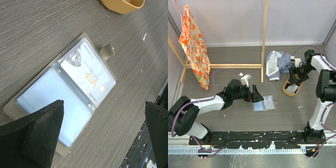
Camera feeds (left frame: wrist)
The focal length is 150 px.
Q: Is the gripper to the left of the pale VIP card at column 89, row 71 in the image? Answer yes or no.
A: no
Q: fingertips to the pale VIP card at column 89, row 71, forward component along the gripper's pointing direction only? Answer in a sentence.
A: To be level with the pale VIP card at column 89, row 71, the gripper must still advance 8.1 centimetres.
